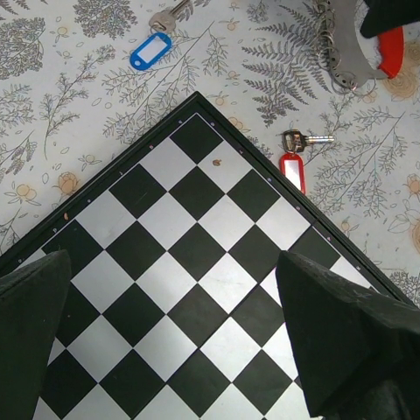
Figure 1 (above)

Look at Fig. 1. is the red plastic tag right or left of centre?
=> Right.
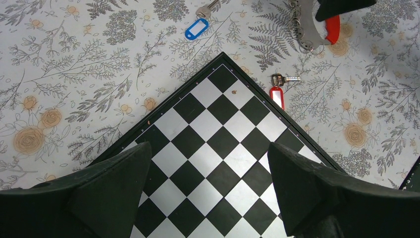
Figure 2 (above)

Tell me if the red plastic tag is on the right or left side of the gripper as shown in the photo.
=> Right.
